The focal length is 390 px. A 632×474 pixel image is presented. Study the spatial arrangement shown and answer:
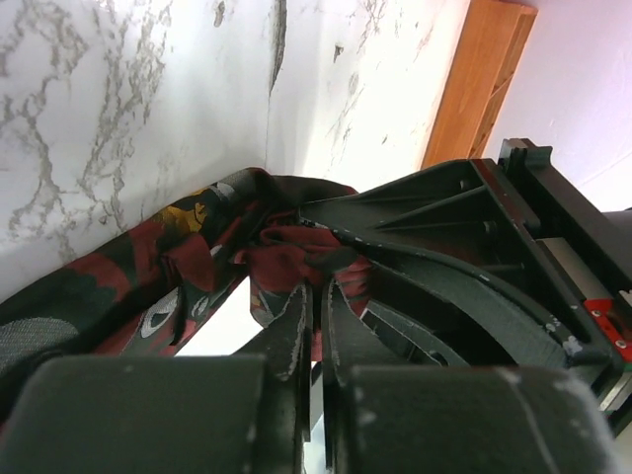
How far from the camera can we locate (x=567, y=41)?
563 mm

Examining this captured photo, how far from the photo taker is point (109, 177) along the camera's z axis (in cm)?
10.5

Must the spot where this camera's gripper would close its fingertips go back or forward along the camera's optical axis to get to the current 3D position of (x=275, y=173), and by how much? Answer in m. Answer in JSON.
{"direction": "forward", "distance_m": 0.032}

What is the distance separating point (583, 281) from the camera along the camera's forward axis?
0.111 m

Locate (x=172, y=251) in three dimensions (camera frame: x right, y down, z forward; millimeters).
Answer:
(-48, 4, 123)

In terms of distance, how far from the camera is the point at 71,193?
0.320ft

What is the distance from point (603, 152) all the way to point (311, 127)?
60.6cm

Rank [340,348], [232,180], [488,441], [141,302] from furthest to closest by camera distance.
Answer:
1. [232,180]
2. [141,302]
3. [340,348]
4. [488,441]

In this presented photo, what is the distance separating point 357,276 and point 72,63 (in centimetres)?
11.0

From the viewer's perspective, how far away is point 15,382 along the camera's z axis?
0.294 feet

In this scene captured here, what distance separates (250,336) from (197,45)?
163 millimetres

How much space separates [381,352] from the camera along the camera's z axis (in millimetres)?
81

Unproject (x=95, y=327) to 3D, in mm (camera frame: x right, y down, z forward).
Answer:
(-61, 24, 103)

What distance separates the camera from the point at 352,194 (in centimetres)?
19.0

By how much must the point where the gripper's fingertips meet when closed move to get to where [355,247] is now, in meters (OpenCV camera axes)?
(0.015, -0.015, 0.004)

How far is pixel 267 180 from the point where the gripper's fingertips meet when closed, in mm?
51

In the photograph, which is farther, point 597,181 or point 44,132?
point 597,181

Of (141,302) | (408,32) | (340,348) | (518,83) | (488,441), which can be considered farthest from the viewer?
(518,83)

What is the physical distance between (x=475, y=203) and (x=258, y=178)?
0.088 metres

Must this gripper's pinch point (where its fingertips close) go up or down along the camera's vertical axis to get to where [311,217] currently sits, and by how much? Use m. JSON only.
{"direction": "up", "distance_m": 0.027}

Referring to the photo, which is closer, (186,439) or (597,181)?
(186,439)

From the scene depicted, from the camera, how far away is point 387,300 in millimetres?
162

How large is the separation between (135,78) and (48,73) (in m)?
0.022

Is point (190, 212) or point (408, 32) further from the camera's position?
point (408, 32)

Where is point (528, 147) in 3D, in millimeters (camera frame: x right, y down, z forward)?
(80, -35, 149)

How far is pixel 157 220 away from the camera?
12.3 cm
